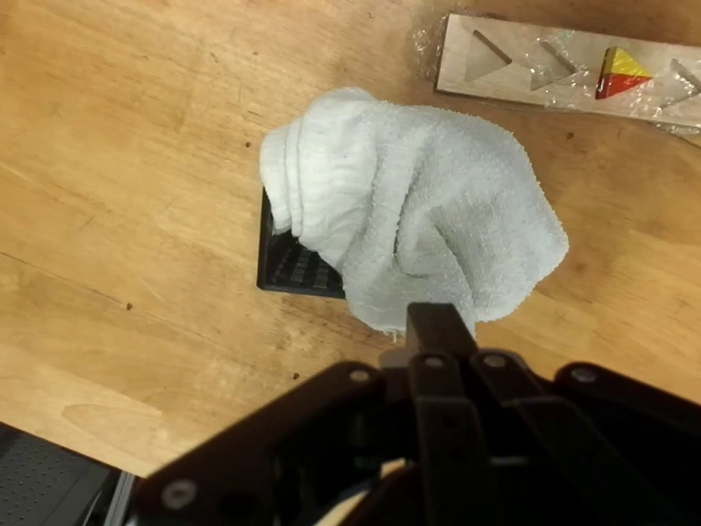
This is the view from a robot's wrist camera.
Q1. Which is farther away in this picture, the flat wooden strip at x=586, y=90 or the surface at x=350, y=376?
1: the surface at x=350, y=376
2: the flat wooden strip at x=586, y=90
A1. 2

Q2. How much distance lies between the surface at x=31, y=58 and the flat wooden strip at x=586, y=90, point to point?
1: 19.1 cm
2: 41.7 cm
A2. 2

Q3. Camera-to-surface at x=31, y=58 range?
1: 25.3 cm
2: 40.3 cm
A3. 2

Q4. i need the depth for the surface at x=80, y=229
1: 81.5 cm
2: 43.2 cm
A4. 2

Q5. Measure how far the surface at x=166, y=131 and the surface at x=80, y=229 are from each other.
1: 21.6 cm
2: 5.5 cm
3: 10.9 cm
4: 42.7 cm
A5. 3

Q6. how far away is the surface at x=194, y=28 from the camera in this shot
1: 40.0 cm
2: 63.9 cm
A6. 1

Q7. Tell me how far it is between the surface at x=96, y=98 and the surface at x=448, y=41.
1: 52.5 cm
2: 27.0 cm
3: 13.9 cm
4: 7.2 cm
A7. 2

